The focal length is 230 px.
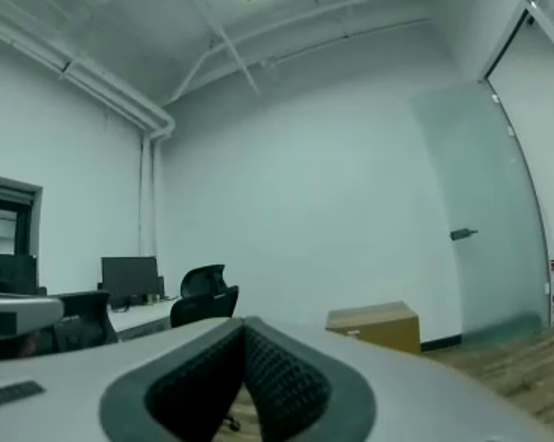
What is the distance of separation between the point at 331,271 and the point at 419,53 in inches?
103.43

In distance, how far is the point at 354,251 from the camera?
82.28 inches

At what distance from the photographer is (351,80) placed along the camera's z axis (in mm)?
2247

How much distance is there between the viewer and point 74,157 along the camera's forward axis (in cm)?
155.2

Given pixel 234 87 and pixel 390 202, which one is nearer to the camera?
pixel 390 202

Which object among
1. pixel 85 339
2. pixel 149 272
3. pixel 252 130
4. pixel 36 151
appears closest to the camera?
pixel 85 339

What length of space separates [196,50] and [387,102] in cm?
233.2

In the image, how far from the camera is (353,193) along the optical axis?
84.22 inches

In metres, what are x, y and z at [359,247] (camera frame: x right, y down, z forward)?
(0.761, 0.246, 2.085)

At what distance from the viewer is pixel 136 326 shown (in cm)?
127.0

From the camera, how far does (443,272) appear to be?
1857 millimetres

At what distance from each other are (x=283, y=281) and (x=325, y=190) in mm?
987

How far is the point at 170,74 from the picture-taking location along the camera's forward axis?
250.4 centimetres

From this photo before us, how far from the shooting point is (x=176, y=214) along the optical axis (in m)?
2.58

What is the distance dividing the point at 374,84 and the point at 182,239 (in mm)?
2789

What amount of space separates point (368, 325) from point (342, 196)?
1.16 m

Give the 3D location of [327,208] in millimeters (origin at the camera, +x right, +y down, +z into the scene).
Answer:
(487, -121, 2189)

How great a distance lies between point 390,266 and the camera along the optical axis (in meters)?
2.00

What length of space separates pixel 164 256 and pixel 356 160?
2383 mm

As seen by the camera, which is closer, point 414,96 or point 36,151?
point 36,151

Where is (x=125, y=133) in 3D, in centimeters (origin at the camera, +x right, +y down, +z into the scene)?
(-178.6, -105.3, 221.3)

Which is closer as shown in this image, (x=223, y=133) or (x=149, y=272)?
(x=149, y=272)

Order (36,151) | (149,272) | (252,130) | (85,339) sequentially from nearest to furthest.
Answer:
1. (85,339)
2. (36,151)
3. (149,272)
4. (252,130)
